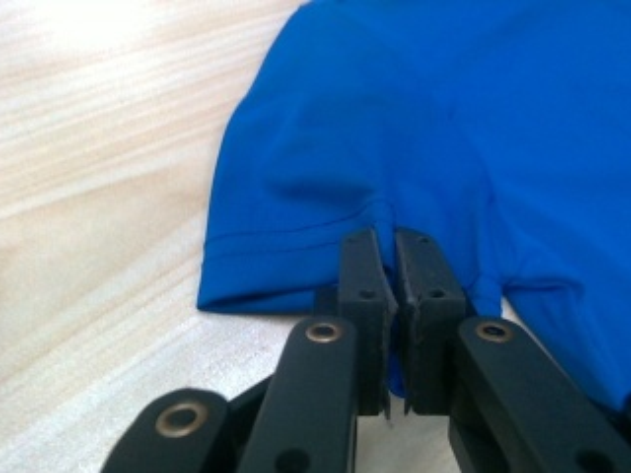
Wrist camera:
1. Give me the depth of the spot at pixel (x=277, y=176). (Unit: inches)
5.0 in.
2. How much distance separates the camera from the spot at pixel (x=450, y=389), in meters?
0.077 m.
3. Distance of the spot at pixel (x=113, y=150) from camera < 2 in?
No.
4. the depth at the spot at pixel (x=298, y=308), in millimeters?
99 mm.
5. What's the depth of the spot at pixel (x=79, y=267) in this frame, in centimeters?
12.2 cm.
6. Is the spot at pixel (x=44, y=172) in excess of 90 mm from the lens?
Yes.
